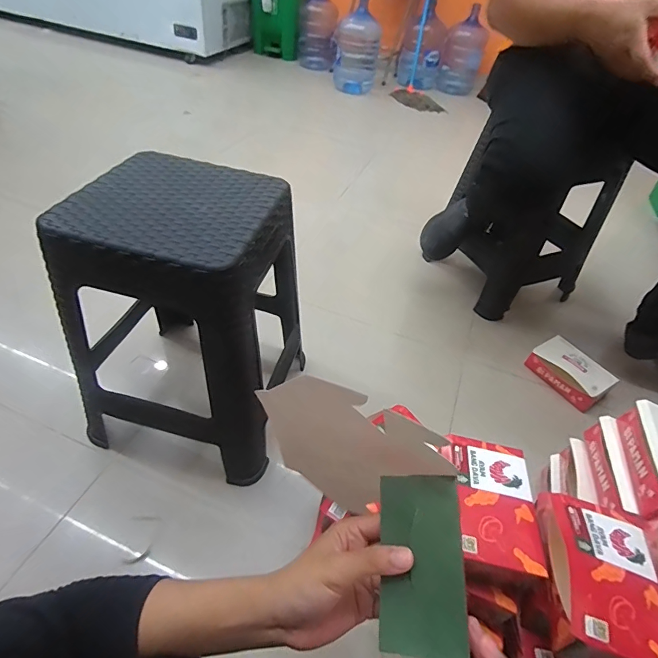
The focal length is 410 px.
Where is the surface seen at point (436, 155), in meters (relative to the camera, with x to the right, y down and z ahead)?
(0.542, -0.879, 2.087)

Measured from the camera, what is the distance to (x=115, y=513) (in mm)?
718

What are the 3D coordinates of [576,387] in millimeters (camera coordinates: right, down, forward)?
(593, 140, 987)

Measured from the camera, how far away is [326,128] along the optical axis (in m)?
2.061

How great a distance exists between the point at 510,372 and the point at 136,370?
37.40 inches

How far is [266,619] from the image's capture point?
0.296m

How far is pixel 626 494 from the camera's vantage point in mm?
639

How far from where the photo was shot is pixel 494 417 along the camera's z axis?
105.3 centimetres

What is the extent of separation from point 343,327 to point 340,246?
24.7cm

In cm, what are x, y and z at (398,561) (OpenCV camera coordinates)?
(4.7, 15.6, 27.6)

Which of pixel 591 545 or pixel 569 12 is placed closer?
pixel 591 545

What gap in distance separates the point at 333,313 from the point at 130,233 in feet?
2.396

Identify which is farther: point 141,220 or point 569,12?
point 569,12

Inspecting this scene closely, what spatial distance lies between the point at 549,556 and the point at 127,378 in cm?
89.9

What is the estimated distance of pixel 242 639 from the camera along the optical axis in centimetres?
30.6

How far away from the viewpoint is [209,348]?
1.947 ft

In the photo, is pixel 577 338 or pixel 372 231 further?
pixel 372 231

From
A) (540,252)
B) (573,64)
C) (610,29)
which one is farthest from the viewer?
(540,252)

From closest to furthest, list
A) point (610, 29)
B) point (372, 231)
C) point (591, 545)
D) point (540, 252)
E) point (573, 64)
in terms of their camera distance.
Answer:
1. point (591, 545)
2. point (610, 29)
3. point (573, 64)
4. point (540, 252)
5. point (372, 231)

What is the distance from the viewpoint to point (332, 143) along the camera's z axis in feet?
6.374

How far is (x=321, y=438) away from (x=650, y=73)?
0.787 meters

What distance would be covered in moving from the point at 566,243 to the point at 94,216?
1122 mm

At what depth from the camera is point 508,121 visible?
100.5cm
